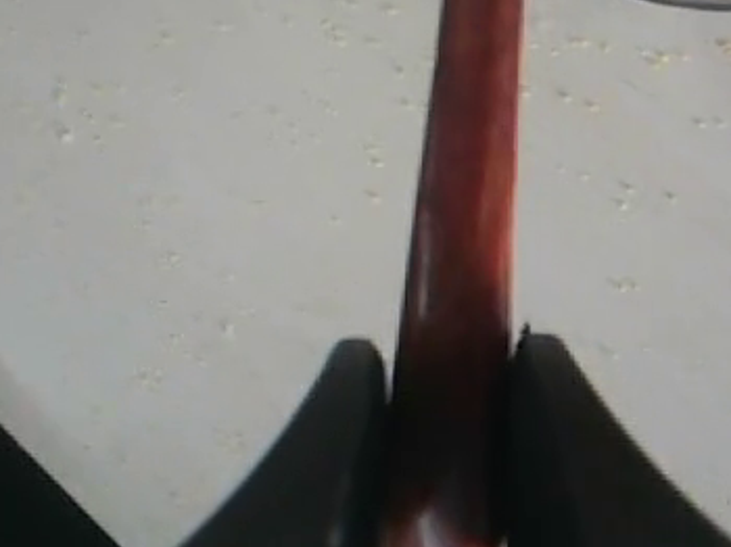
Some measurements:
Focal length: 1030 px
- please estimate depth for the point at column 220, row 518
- approximately 0.084 m
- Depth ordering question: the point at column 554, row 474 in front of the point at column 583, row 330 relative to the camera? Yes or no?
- yes
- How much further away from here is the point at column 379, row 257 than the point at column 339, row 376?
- approximately 0.179 m
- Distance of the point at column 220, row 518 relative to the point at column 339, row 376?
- approximately 0.027 m
